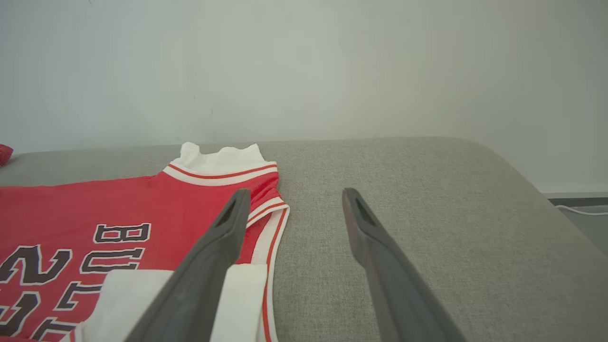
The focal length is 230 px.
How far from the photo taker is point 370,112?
515 millimetres

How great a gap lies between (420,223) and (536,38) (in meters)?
0.476

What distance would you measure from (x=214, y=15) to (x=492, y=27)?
1.681 ft

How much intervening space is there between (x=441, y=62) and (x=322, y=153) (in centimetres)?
32.0

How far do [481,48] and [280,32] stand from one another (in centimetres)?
38.3

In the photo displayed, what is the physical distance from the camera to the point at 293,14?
0.418 metres

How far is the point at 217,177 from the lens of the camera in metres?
0.279

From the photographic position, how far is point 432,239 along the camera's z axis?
21.5cm

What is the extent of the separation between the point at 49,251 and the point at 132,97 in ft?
1.388

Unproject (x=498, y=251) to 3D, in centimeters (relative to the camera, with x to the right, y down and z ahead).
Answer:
(17.7, 7.4, 20.3)

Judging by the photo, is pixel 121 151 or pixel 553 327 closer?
pixel 553 327

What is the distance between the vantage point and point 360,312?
0.552 feet

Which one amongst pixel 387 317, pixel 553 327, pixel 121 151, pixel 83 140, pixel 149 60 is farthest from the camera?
pixel 83 140

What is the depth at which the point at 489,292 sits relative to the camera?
0.576 feet

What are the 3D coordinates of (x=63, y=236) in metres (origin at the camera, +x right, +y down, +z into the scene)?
(-0.250, 0.070, 0.232)

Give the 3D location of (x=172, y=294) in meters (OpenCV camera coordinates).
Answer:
(-0.034, 0.033, 0.060)

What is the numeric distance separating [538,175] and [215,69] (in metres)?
0.840

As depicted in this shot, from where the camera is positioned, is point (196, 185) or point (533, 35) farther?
point (533, 35)

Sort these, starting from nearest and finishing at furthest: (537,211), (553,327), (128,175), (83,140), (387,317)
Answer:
(387,317) < (553,327) < (537,211) < (128,175) < (83,140)

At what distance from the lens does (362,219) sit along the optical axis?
0.087 metres

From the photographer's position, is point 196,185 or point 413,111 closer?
point 196,185

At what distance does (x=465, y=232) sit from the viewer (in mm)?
221

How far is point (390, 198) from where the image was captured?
0.846ft
